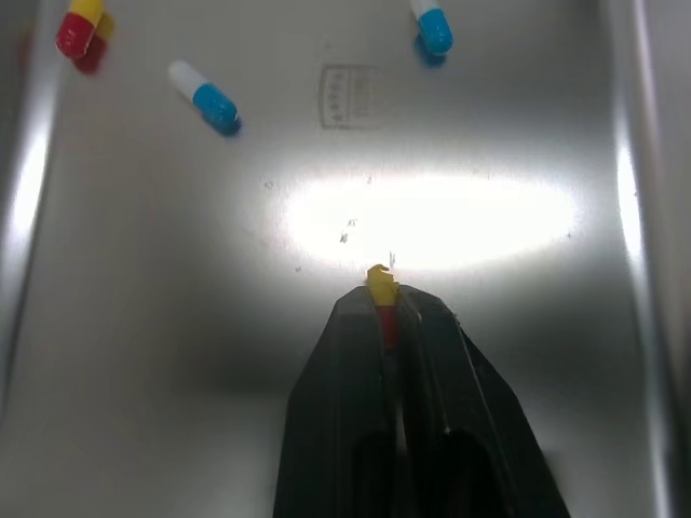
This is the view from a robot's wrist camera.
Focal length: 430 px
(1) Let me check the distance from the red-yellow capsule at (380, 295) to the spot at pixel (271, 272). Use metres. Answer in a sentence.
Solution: Measured in 3D, the distance from the red-yellow capsule at (380, 295) to the spot at pixel (271, 272) is 0.03 m.
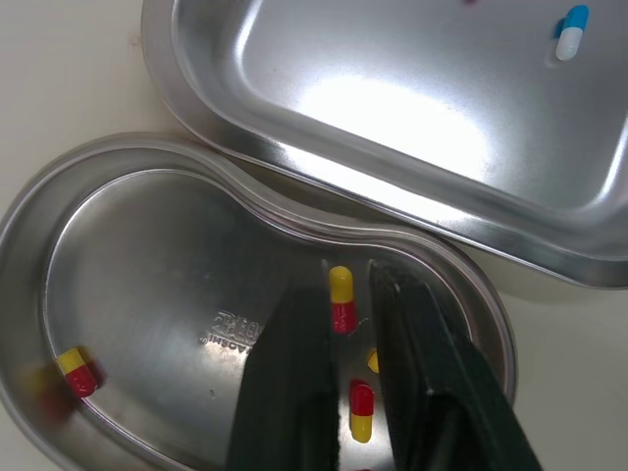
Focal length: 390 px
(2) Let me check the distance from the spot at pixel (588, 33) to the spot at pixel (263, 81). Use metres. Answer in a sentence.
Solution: Measured in 3D, the distance from the spot at pixel (588, 33) to the spot at pixel (263, 81) is 0.13 m.
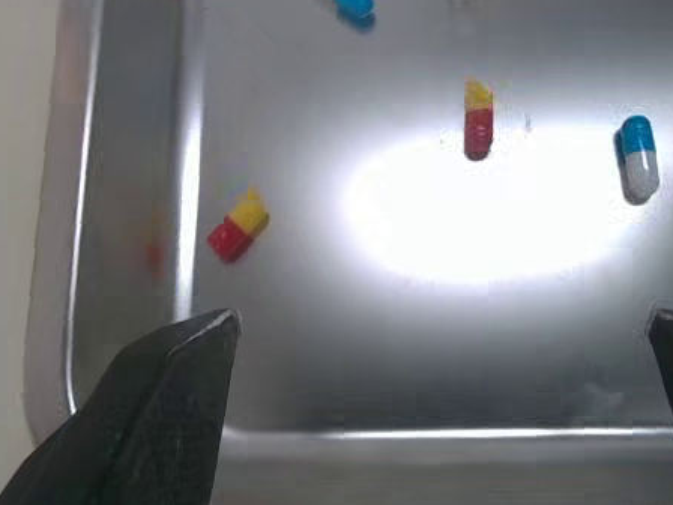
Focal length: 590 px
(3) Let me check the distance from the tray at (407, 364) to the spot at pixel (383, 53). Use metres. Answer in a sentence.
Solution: Measured in 3D, the distance from the tray at (407, 364) to the spot at pixel (383, 53) is 0.09 m.
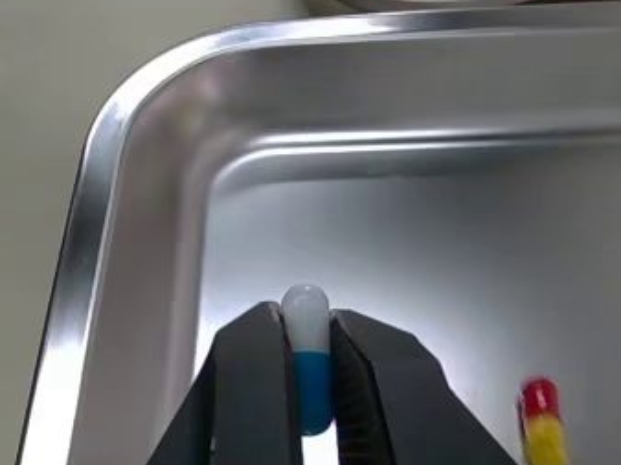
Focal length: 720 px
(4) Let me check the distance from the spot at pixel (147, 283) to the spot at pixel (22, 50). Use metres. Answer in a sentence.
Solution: Measured in 3D, the distance from the spot at pixel (147, 283) to the spot at pixel (22, 50) is 0.12 m.
